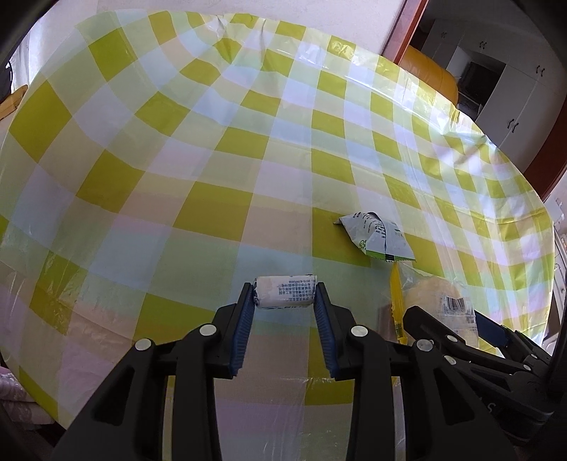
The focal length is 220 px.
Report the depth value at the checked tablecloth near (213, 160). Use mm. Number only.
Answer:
211
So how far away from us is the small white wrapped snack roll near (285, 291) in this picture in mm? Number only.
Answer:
111
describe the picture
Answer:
A black two-fingered gripper is over a table with a yellow, green and white checked cloth, with a small whitish item between its fingertips and a couple of packages nearby.
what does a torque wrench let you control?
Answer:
how tightly a bolt is turned
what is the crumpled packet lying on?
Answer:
It's lying on the checked tablecloth.
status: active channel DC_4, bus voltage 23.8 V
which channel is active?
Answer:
The active channel is DC_4.
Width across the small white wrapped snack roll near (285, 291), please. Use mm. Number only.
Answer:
17
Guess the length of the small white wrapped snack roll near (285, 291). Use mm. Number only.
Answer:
31
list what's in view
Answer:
checked cloth, small white item, crumpled packet, clear bag, black gripper, cabinets
